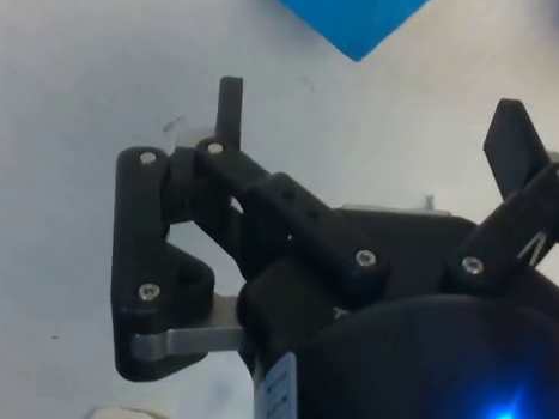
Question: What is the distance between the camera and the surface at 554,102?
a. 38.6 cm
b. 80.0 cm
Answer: a. 38.6 cm

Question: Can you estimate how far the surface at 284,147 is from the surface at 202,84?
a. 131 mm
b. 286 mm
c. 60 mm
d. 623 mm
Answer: c. 60 mm

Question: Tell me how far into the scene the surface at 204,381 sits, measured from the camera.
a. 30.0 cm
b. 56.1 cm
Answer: b. 56.1 cm

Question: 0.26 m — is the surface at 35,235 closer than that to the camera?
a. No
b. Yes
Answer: a. No

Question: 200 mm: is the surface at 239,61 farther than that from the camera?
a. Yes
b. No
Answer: a. Yes

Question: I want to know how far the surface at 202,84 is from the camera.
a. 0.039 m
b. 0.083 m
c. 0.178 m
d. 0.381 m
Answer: d. 0.381 m

